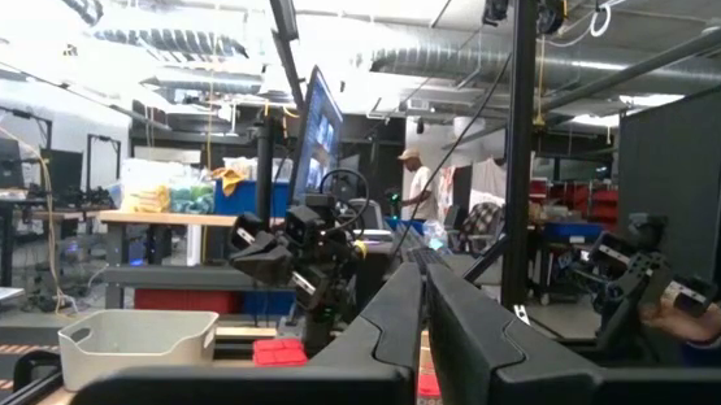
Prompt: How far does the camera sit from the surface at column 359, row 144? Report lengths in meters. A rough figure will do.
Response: That's 5.3 m.

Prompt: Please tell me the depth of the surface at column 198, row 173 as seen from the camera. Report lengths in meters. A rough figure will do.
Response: Depth: 2.5 m.

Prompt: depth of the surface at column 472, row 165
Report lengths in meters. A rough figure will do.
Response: Looks like 5.0 m.

